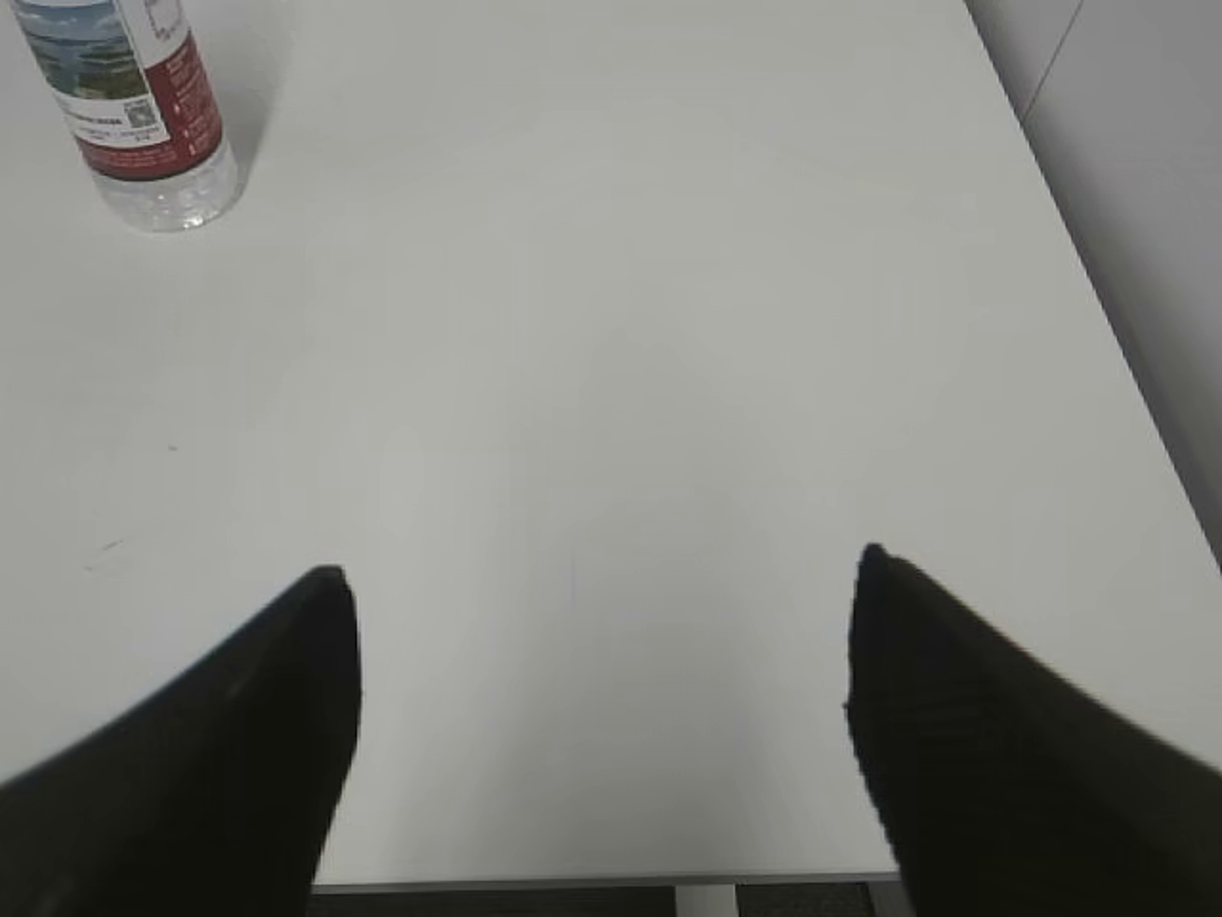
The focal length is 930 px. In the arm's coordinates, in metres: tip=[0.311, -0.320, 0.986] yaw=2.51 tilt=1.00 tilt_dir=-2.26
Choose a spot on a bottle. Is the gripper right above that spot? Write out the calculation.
Bottle: pixel (121, 65)
Where the gripper would land: (538, 869)
Offset right in the picture ~ -0.176 m
Offset up in the picture ~ 0.289 m
Picture right, in the arm's axes = (cos(yaw), sin(yaw)) = (cos(2.51), sin(2.51)) = (-0.807, 0.590)
Picture up, in the arm's axes = (-sin(yaw), cos(yaw)) = (-0.590, -0.807)
Move = offset right * picture right + offset up * picture up = -0.176 * (-0.807, 0.590) + 0.289 * (-0.590, -0.807) = (-0.028, -0.337) m
Target = tip + move = (0.311, -0.320) + (-0.028, -0.337) = (0.283, -0.657) m
Distance to move = sqrt((-0.028)**2 + (-0.337)**2) = 0.338 m
Lined up (within 0.02 m)? 0.338 >= 0.02, so no
